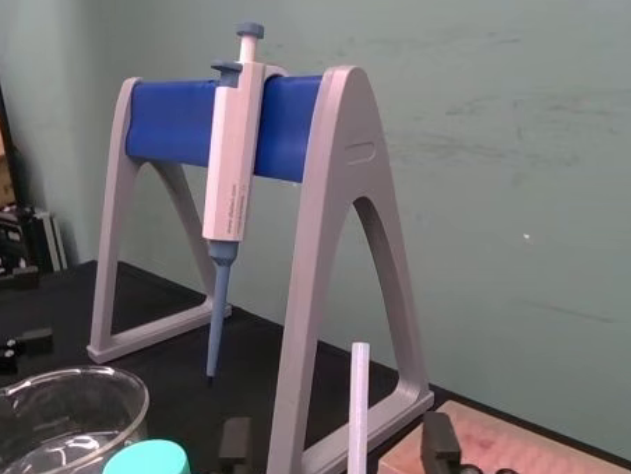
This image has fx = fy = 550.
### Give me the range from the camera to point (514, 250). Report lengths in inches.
27.6

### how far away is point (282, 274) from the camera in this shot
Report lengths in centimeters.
100.7

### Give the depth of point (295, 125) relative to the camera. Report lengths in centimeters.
36.2

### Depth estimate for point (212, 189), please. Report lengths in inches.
14.5

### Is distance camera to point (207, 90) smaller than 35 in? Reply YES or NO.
YES

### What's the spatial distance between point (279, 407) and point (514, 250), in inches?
17.9

